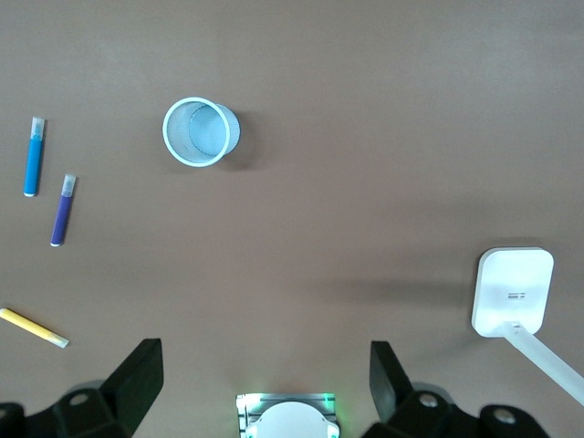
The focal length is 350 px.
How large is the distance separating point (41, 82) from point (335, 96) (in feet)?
1.507

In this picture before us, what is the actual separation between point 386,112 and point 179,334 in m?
0.544

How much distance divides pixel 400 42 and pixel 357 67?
0.235 ft

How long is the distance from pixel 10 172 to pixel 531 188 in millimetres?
870

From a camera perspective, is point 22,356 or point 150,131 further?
point 22,356

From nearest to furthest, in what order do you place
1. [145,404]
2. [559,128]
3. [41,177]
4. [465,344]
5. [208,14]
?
[145,404] → [208,14] → [559,128] → [41,177] → [465,344]

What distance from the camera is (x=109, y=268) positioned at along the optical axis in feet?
2.082

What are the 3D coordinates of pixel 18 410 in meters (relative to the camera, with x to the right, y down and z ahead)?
(-0.088, 0.061, 0.112)

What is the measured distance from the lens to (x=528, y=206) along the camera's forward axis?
1.929 feet

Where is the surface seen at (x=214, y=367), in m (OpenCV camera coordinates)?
(-0.156, 0.288, 0.690)

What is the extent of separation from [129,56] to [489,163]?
592mm

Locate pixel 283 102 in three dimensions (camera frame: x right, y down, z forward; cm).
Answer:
(-1.7, -18.4, 55.0)

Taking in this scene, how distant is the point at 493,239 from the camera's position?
0.606 m

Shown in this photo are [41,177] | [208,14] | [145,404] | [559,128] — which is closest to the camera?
[145,404]

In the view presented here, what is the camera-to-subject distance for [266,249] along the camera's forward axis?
0.619 metres

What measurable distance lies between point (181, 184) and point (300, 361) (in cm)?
40.0

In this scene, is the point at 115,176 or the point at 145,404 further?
the point at 115,176

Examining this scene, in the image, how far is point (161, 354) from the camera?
0.155m

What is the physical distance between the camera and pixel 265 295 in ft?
2.112

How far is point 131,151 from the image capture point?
57.5 cm

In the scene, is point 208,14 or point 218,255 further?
point 218,255

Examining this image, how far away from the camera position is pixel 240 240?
615mm

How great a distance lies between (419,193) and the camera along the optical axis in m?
0.586
